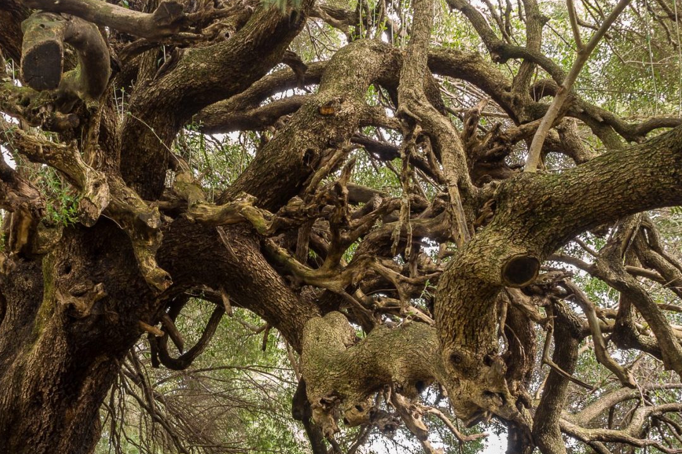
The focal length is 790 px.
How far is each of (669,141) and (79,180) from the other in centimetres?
270

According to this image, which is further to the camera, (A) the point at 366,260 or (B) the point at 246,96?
(B) the point at 246,96

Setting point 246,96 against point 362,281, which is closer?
point 362,281

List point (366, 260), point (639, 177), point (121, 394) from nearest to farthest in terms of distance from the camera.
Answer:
point (639, 177) → point (366, 260) → point (121, 394)

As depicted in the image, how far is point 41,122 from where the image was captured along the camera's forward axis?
4.11 meters

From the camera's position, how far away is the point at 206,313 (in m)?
8.26

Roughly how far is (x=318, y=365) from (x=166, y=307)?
1.99 m

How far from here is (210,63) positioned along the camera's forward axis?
506cm

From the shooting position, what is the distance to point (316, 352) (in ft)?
14.5

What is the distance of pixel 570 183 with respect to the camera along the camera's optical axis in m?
3.40

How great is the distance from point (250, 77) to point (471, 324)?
2.46 metres

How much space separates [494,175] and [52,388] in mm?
3355

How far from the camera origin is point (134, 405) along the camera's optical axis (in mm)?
9100

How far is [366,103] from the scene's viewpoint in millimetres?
5478

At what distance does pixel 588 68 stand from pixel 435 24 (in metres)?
1.41

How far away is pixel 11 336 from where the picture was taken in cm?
537

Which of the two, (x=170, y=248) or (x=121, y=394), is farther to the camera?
(x=121, y=394)

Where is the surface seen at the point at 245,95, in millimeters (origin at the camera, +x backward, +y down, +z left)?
(-6359, -1018, 782)

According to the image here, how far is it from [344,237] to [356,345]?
0.64m

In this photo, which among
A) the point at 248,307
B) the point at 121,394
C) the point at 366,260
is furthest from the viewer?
the point at 121,394

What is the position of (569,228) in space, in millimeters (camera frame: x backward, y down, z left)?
(-3427, 23, -923)

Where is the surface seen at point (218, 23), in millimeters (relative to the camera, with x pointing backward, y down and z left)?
(-4648, -1154, 726)

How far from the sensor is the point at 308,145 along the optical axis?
16.7 ft
